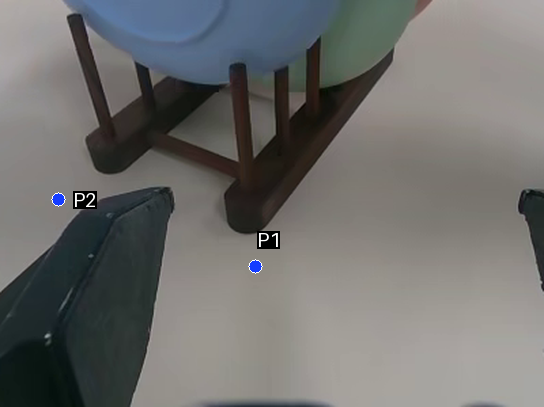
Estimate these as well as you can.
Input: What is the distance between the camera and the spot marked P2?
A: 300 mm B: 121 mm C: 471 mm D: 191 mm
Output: A
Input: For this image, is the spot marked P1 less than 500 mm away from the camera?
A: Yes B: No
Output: A
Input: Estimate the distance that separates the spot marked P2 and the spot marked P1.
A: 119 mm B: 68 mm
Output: A
